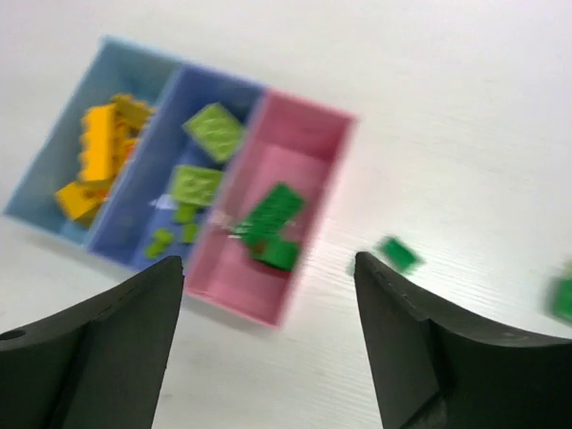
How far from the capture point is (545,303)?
0.316 m

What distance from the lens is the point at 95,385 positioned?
8.0cm

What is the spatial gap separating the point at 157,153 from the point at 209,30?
0.173 meters

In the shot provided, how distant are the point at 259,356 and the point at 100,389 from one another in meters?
0.244

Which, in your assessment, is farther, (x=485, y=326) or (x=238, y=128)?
(x=238, y=128)

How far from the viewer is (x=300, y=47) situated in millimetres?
389

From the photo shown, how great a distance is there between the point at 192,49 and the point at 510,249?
0.364 m

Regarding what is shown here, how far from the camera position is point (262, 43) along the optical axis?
15.44 inches

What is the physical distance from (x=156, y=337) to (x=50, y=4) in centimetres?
46.4

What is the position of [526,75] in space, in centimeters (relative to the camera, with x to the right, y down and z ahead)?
(23.9, -13.7, 37.2)

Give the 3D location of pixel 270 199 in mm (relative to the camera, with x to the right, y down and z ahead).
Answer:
(-13, -13, 330)

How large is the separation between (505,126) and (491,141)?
0.022m

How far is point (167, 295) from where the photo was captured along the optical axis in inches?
5.09

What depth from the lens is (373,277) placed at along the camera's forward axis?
0.119 metres

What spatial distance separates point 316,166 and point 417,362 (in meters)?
0.279

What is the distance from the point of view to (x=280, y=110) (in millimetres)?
308

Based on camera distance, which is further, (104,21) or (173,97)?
(104,21)

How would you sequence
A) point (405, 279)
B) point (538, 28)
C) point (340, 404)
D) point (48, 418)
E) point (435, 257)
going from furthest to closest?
point (538, 28), point (435, 257), point (340, 404), point (405, 279), point (48, 418)

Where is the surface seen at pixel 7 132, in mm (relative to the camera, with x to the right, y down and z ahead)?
(-283, -83, 374)

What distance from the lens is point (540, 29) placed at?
1.267 ft

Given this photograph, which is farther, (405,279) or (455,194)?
(455,194)

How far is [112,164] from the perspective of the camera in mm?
294

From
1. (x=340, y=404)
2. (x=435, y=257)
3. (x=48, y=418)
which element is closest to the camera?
(x=48, y=418)
